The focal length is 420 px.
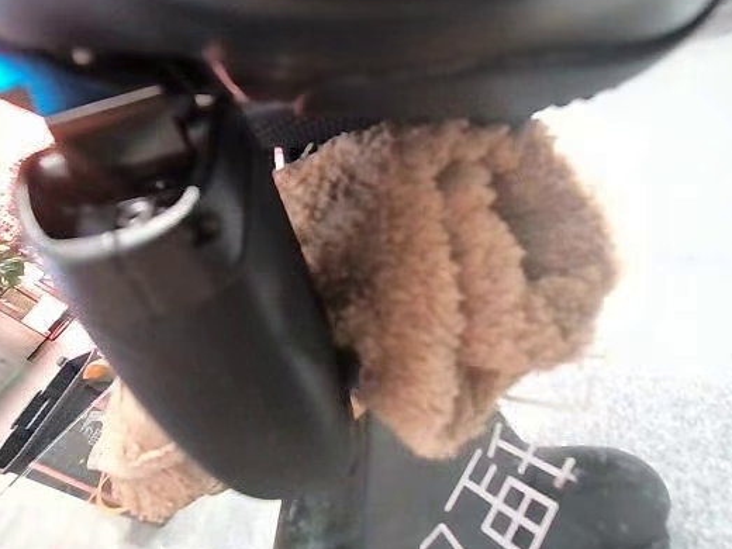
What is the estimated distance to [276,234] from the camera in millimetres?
63

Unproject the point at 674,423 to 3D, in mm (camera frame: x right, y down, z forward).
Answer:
(283, 136, 414)

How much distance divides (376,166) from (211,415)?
0.050 m

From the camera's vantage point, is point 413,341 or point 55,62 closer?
point 55,62

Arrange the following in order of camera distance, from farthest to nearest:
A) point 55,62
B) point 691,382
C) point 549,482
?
point 691,382, point 549,482, point 55,62

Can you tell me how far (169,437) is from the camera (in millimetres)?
72

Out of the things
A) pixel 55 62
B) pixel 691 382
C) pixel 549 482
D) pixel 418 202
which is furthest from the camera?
pixel 691 382

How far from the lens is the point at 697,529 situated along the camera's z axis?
35.4 cm

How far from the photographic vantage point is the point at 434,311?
78 millimetres

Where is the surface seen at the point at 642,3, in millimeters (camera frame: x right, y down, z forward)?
(31, -31, 49)

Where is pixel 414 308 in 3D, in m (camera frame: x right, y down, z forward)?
(0.009, 0.006, 0.078)

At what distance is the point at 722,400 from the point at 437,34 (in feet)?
1.615

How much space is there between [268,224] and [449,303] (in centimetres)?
3.7

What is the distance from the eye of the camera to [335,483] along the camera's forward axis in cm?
9.4

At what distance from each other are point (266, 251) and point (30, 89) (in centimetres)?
3.6

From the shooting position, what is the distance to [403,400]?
81 millimetres

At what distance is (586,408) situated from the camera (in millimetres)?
468

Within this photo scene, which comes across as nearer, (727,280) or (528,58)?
(528,58)

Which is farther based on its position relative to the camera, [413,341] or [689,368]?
[689,368]

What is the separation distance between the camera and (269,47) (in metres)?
0.050

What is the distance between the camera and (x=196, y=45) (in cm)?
4.9

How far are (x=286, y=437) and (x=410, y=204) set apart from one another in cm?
4.8

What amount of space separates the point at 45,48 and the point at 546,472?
0.160 meters
